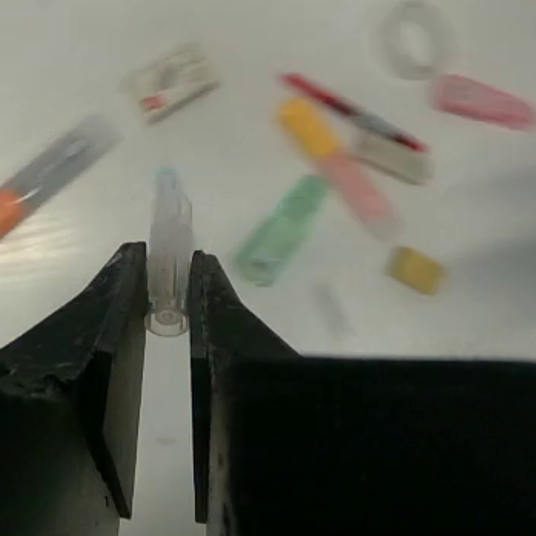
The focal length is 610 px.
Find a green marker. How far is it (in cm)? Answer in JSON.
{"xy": [277, 238], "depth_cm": 41.7}
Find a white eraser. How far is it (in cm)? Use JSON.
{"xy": [181, 74], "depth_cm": 41.8}
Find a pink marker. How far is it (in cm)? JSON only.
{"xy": [458, 95], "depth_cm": 45.8}
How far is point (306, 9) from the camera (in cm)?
44.9
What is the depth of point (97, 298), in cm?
10.6
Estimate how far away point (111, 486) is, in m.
0.086
